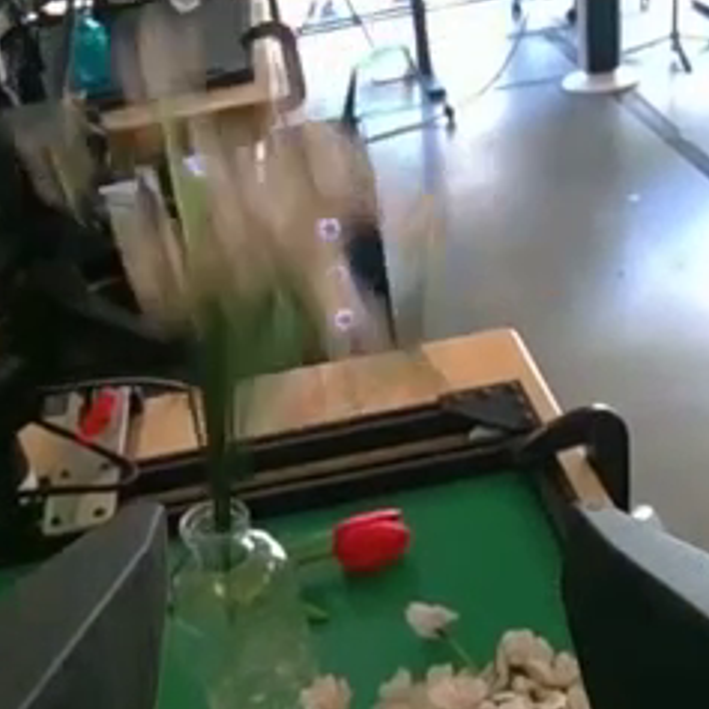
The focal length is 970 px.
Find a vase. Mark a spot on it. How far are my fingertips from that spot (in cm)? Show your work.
Where the fingertips would meet: at (393, 552), depth ~ 10.9 cm
Vase: at (237, 590), depth ~ 47.2 cm
Forward = object depth - fingertip depth = 47.2 - 10.9 = 36.3 cm
Right of the fingertips ~ -4.0 cm
Down from the fingertips ~ 8.0 cm
Total distance = sqrt(forward**2 + right**2 + down**2) = sqrt(36.3**2 + (-4.0)**2 + 8.0**2) = 37.4 cm
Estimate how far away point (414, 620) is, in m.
0.54
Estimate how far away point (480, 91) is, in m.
4.07
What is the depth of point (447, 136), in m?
3.72
